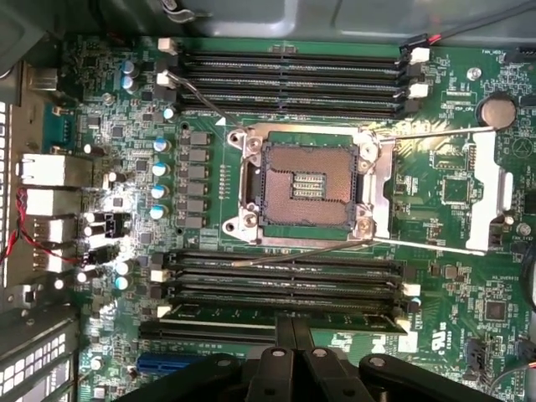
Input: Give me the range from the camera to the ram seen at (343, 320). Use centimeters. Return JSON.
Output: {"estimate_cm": 19.1}
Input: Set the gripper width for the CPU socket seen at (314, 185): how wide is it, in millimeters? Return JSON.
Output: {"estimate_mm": 61}
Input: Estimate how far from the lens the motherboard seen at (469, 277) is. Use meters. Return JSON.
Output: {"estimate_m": 0.204}
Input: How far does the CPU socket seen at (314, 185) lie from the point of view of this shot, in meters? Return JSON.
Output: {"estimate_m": 0.206}
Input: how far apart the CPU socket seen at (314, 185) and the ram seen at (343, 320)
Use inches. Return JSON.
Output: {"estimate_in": 3.2}
